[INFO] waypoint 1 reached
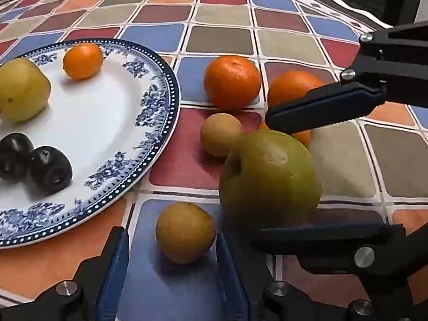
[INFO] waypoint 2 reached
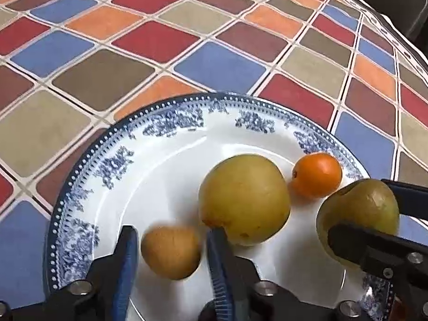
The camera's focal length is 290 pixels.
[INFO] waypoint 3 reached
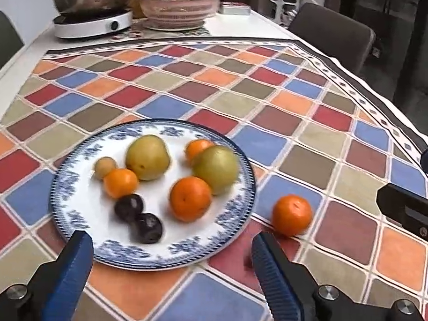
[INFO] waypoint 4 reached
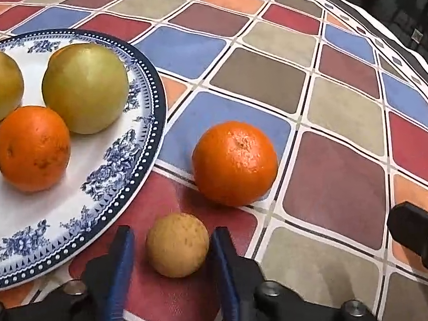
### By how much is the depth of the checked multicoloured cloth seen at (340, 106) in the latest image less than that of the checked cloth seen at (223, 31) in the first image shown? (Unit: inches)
3.7 inches

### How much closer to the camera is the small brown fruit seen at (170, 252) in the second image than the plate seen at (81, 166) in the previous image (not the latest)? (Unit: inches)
8.6 inches

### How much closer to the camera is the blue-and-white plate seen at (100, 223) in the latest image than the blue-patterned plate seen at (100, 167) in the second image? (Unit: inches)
2.1 inches

